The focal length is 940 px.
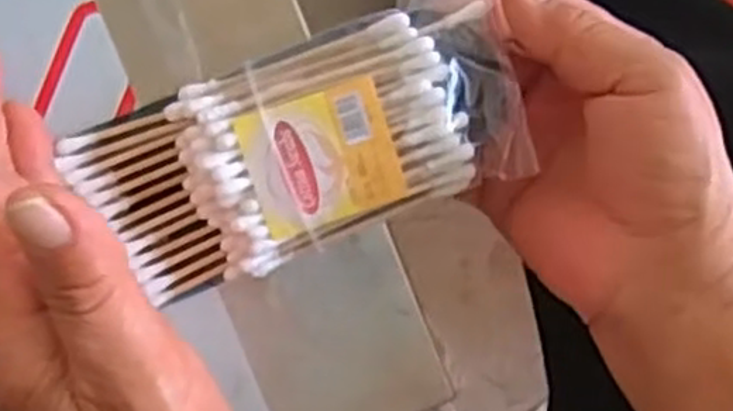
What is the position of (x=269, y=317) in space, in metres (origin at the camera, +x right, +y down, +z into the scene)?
(-0.031, 0.036, 0.303)

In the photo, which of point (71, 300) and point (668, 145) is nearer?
point (71, 300)

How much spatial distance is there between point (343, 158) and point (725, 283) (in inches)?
4.53

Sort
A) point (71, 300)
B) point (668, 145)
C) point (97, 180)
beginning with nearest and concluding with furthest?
point (71, 300) < point (668, 145) < point (97, 180)

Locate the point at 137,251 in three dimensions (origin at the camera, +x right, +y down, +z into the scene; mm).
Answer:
(-71, 14, 294)

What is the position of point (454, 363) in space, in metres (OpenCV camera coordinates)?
(0.072, 0.130, 0.774)

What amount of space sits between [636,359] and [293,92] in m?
0.129

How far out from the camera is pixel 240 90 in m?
0.283

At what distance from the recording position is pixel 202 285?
0.300 metres

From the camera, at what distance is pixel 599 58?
27.0 centimetres

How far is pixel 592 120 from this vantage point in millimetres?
275

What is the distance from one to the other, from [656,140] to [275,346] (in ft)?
0.441

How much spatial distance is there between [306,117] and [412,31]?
0.041 meters

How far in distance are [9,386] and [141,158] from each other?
0.289 ft

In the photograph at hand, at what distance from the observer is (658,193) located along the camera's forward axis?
0.866ft

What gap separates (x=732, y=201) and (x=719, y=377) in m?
0.050

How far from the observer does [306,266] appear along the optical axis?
11.87 inches

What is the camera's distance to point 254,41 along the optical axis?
0.294 m

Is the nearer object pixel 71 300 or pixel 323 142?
pixel 71 300

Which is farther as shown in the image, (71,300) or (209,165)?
(209,165)

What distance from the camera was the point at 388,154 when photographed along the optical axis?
0.282m

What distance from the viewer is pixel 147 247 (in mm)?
295

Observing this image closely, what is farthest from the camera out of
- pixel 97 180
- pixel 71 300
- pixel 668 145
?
pixel 97 180
